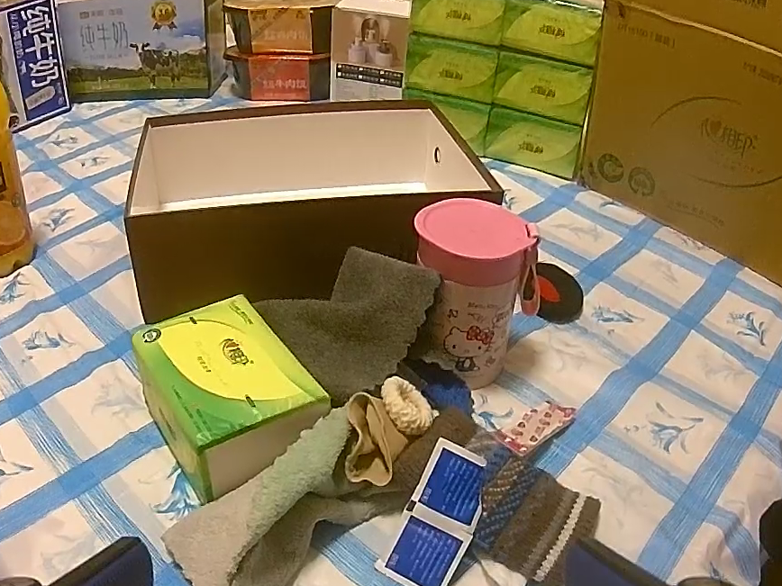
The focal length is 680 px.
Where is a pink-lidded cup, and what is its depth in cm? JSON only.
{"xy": [475, 244], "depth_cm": 49.4}
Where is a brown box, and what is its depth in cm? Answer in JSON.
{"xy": [755, 94], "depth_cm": 61.0}
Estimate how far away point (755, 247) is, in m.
0.708
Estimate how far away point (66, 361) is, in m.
0.578
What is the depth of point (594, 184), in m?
0.855
